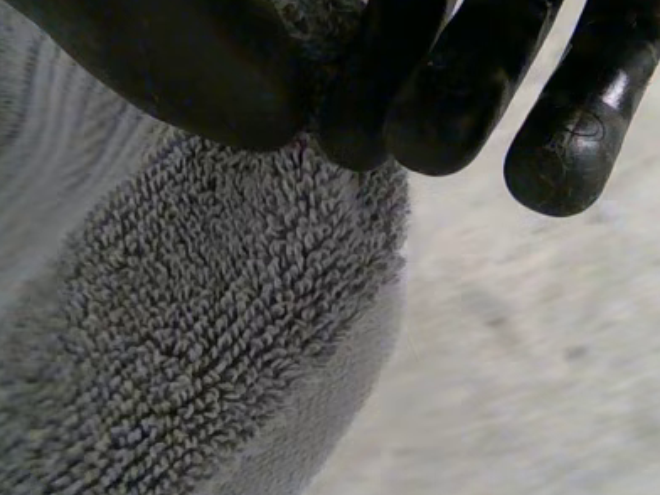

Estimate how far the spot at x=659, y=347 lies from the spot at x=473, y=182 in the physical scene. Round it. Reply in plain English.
About 19 centimetres apart.

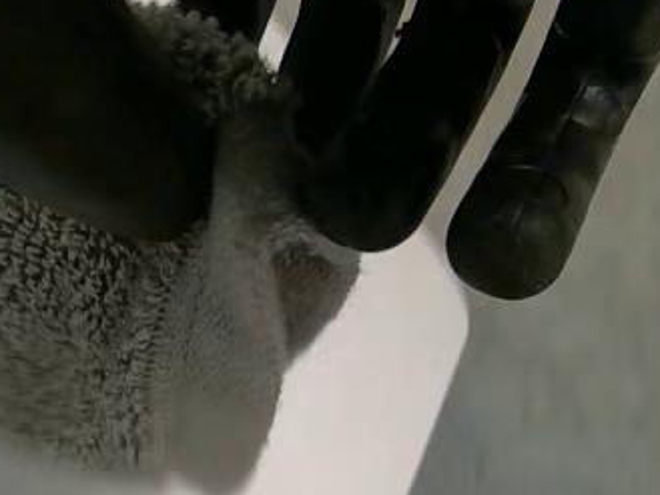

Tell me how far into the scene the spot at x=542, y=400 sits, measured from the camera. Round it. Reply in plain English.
Close to 69 centimetres.

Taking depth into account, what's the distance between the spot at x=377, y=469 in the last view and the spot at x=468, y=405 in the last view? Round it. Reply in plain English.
Around 25 centimetres, point to point.

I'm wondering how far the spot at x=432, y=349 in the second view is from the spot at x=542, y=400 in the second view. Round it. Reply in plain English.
Estimated: 17 centimetres.

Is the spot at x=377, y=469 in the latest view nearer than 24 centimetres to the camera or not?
no

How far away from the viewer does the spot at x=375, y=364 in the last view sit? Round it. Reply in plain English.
The depth is 52 centimetres.

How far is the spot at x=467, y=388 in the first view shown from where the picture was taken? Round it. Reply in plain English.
Approximately 50 centimetres.

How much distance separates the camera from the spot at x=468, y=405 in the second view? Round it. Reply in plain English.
72 centimetres.

